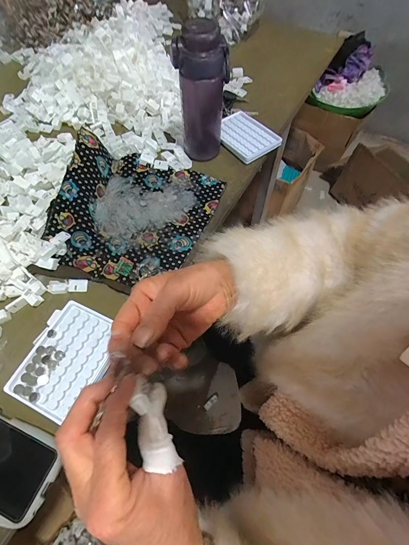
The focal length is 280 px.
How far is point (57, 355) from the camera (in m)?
0.36
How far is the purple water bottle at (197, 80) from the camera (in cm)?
48.7
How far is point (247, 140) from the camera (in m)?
0.58
